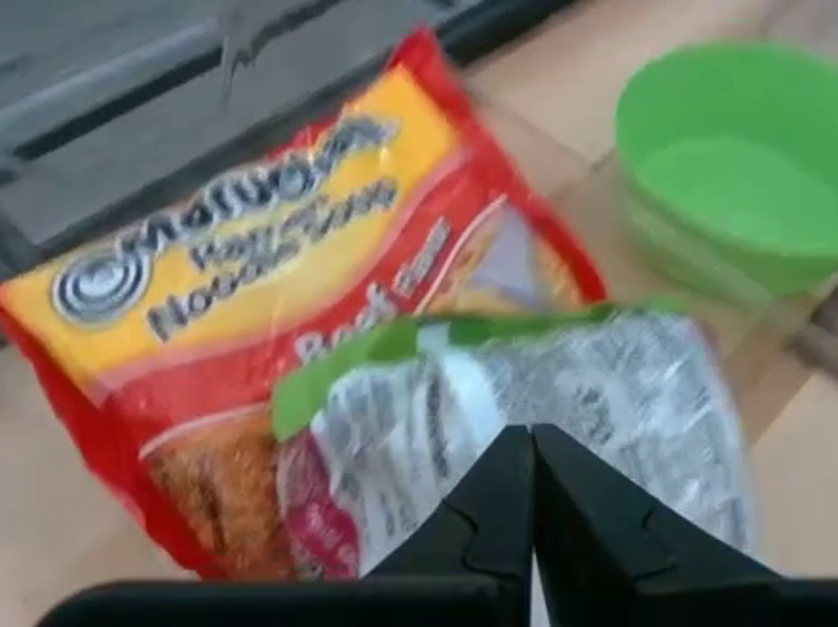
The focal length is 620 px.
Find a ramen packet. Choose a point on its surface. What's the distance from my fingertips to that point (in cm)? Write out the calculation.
Where the fingertips would meet: pixel (537, 448), depth ≈ 11.0 cm
Ramen packet: pixel (382, 223), depth ≈ 15.6 cm
Ahead = object depth - fingertip depth = 15.6 - 11.0 = 4.6 cm
Right of the fingertips ≈ -3.5 cm
Down from the fingertips ≈ -4.9 cm
Straight-line distance = sqrt(ahead^2 + right^2 + down^2) = sqrt(4.6^2 + (-3.5)^2 + (-4.9)^2) = 7.6 cm
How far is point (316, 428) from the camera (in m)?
0.120
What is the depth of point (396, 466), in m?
0.119
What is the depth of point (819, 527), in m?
0.203
